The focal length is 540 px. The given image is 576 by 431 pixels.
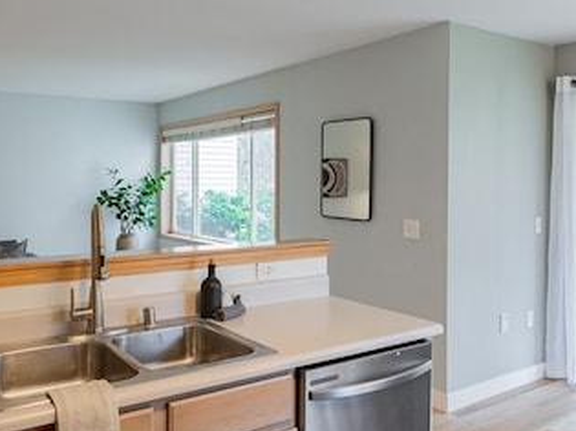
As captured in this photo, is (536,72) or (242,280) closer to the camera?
(242,280)

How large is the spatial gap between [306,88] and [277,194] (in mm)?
937

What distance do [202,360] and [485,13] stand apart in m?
2.52

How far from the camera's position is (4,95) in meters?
5.39

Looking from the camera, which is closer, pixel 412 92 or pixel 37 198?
pixel 412 92

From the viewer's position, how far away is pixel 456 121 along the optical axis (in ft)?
11.1

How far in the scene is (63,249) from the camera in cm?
595

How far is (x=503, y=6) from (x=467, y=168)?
956mm

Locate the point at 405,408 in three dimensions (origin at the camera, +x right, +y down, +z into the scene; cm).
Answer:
(39, 66, 197)

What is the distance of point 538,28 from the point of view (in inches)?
139

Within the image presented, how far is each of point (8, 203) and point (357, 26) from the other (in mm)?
4165

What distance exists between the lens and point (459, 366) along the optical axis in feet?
11.5

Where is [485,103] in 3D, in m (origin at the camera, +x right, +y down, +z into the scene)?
(1.23, -0.72, 3.55)

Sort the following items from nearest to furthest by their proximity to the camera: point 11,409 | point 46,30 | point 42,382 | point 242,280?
point 11,409 < point 42,382 < point 242,280 < point 46,30

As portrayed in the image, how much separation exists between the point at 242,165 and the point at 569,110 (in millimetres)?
2855

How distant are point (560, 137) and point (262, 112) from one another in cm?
230

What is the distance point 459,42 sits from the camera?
132 inches

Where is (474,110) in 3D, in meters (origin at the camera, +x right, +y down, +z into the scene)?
(1.14, -0.66, 3.49)

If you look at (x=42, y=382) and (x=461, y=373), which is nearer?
(x=42, y=382)

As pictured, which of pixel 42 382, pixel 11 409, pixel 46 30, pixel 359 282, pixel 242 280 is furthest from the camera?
pixel 359 282

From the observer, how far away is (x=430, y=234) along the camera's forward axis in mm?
3454

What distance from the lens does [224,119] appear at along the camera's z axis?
535cm

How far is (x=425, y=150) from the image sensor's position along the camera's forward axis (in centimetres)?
346
